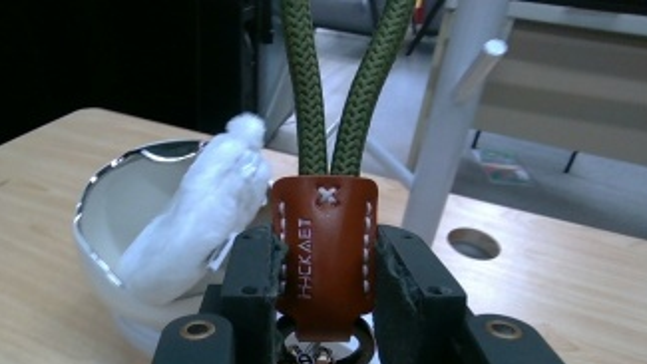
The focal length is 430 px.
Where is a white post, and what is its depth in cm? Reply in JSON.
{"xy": [423, 205], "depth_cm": 22.9}
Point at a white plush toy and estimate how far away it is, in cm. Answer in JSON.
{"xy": [217, 197], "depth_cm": 22.6}
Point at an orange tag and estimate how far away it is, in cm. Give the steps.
Pixel: (323, 205)
Edge pixels: (324, 176), (324, 341)
Span in the image = 341 - 176 = 165 px
Physical span ≈ 3.6 cm
Depth = focal length * physical span / span in the image = 430 * 3.6 / 165 = 9.4 cm
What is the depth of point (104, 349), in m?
0.30
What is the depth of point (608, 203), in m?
1.69
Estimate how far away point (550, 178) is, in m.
1.82
